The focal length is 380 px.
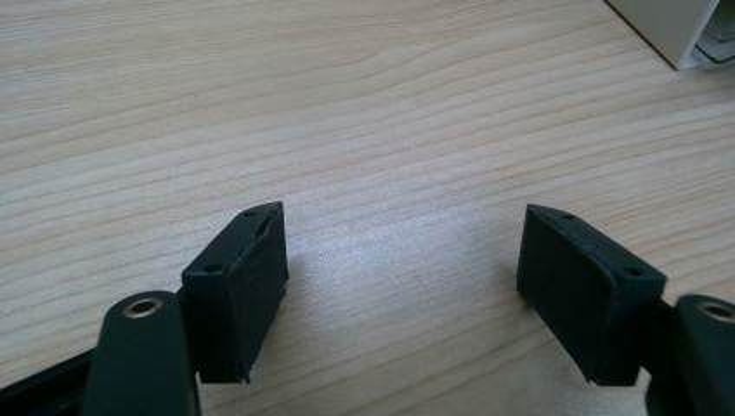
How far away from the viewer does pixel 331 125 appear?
136 millimetres

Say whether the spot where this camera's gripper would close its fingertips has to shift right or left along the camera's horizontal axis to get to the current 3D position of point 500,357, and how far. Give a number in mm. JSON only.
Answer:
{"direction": "right", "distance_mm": 25}

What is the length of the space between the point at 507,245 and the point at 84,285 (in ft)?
0.409

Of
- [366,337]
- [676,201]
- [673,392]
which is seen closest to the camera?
[673,392]

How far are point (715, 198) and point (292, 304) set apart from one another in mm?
140

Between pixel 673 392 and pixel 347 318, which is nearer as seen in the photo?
pixel 673 392

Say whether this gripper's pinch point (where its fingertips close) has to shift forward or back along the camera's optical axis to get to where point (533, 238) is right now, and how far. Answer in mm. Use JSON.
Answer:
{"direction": "back", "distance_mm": 33}

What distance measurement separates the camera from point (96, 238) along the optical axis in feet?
0.373

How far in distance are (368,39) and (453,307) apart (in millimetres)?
116

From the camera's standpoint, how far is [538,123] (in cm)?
13.8

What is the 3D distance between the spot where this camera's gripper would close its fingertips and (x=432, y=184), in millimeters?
22

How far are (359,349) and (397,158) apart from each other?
63 millimetres

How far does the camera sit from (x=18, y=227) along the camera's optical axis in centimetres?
11.5

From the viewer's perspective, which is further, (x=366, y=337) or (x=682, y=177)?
(x=682, y=177)

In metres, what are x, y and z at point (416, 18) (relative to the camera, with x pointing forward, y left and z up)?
(0.167, -0.023, 0.084)

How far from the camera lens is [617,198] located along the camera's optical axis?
12.3 cm

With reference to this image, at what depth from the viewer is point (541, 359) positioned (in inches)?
3.90

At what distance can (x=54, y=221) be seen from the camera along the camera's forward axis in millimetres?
116

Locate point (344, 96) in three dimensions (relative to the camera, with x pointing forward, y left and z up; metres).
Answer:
(0.143, 0.008, 0.043)

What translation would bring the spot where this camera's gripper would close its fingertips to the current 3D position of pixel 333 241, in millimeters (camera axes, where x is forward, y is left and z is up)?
(2, 21, -4)

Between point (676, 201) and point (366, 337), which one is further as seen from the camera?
point (676, 201)

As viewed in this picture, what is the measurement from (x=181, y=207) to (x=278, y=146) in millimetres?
37

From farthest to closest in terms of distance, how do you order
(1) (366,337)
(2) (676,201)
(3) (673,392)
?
1. (2) (676,201)
2. (1) (366,337)
3. (3) (673,392)

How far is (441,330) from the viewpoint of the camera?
0.102 metres

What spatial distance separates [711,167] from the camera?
0.129 metres

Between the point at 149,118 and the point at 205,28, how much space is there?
52 millimetres

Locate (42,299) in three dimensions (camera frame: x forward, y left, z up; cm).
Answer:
(10.4, 9.1, -2.6)
